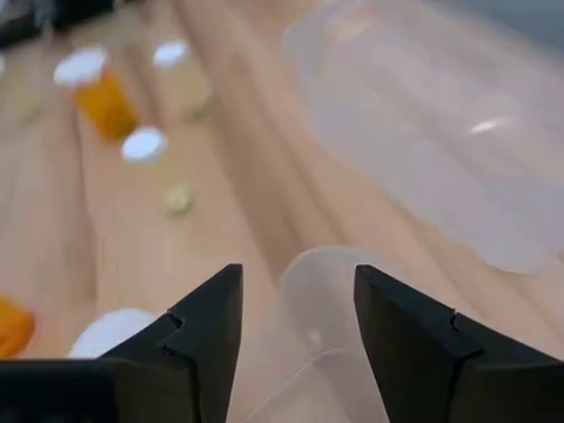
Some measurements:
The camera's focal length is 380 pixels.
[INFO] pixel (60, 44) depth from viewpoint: 49.9 cm
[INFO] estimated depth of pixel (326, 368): 19.6 cm
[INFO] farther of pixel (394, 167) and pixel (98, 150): Pixel (98, 150)
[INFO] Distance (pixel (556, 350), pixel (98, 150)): 35.8 cm
